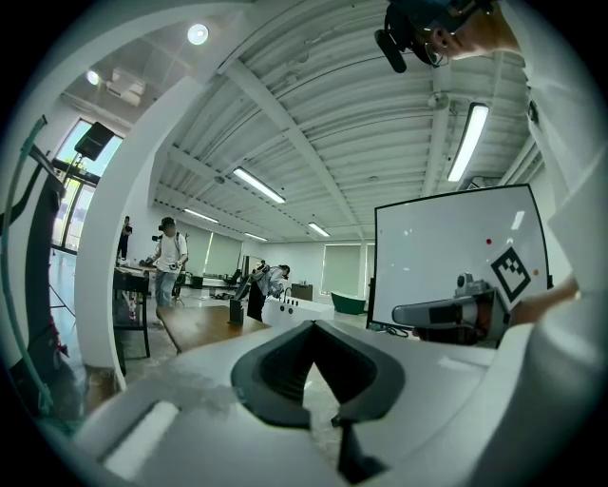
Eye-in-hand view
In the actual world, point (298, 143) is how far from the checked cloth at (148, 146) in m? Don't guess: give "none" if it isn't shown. none
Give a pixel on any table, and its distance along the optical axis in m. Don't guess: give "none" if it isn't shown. (203, 323), 0.69 metres
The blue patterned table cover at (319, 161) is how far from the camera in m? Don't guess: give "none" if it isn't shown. none
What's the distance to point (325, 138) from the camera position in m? 1.65 metres
